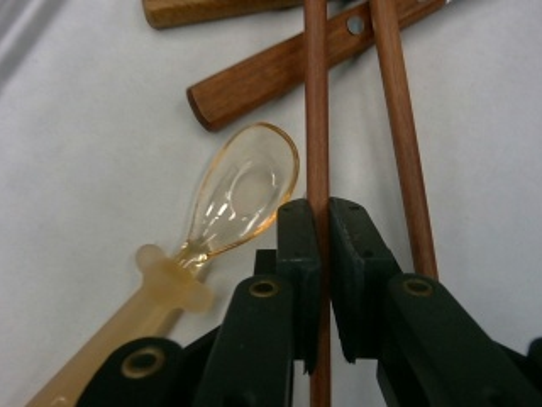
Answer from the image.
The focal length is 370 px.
**Question:** Is distance camera to pixel <66, 73> smaller than 2.3 inches?
**Answer:** nope

**Question:** Could you work out the distance between pixel <168, 78> and pixel <498, 124>?
**Answer:** A straight line from pixel <168, 78> to pixel <498, 124> would be 4.8 inches long.

**Question:** Next: depth of pixel <65, 224> minus depth of pixel <144, 341>.
**Answer:** The front-to-back separation from pixel <144, 341> back to pixel <65, 224> is 2.4 inches.

